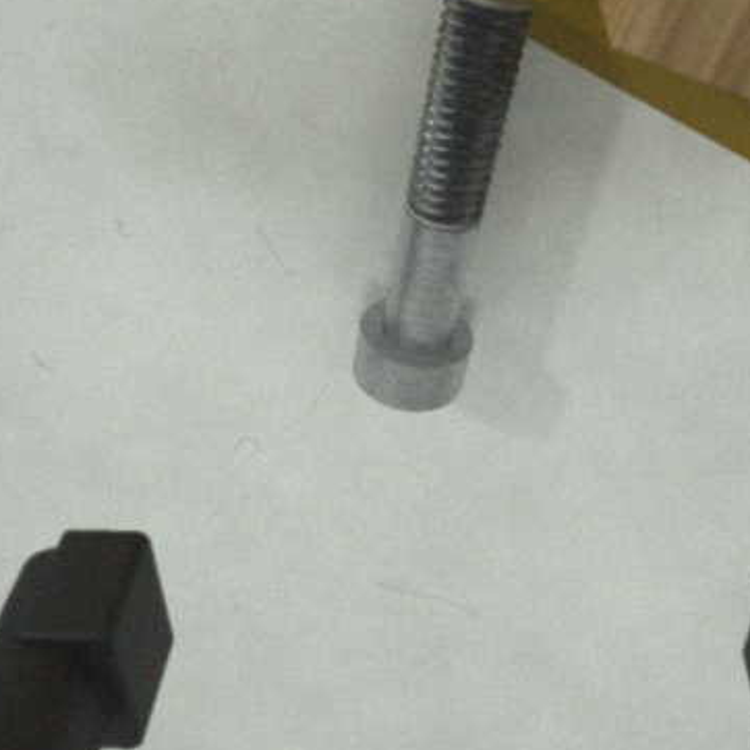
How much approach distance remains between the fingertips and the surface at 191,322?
4.1 in
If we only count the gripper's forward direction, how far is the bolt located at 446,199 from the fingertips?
3.3 in
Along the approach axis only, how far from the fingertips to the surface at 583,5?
4.0 in
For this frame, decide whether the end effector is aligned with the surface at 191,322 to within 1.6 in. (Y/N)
N
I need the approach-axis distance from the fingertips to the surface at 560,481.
4.1 in
